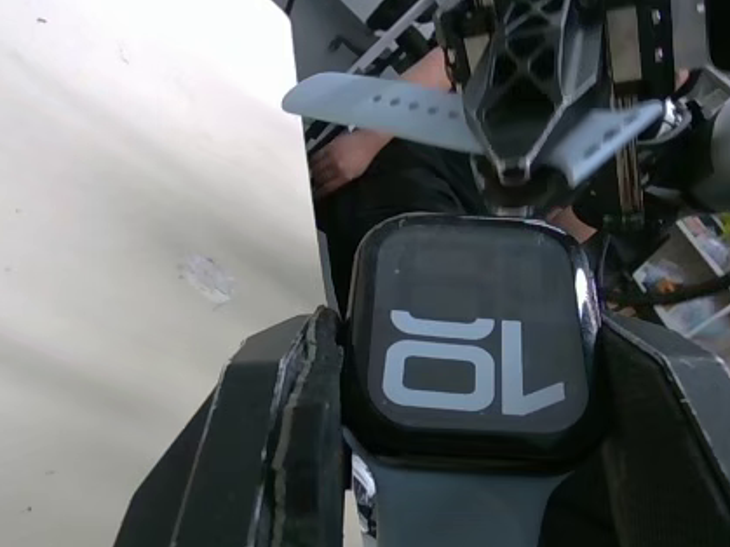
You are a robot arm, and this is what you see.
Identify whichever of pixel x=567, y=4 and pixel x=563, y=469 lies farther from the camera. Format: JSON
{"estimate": "pixel x=567, y=4"}
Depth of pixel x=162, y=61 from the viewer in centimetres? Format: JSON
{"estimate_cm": 41.6}
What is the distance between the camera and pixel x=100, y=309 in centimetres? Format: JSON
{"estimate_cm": 24.4}
